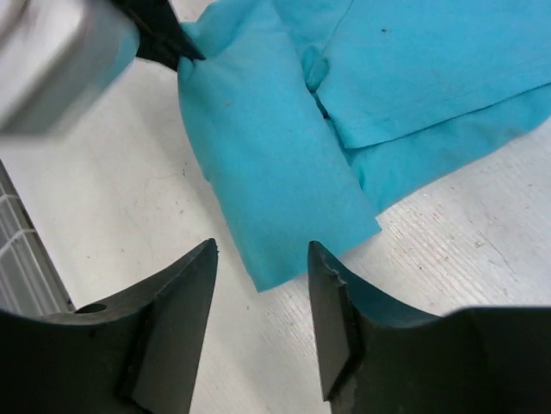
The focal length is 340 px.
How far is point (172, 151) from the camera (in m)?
0.293
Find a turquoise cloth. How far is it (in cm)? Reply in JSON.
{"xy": [325, 108], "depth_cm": 22.6}
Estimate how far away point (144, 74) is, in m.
0.316
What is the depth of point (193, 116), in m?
0.211
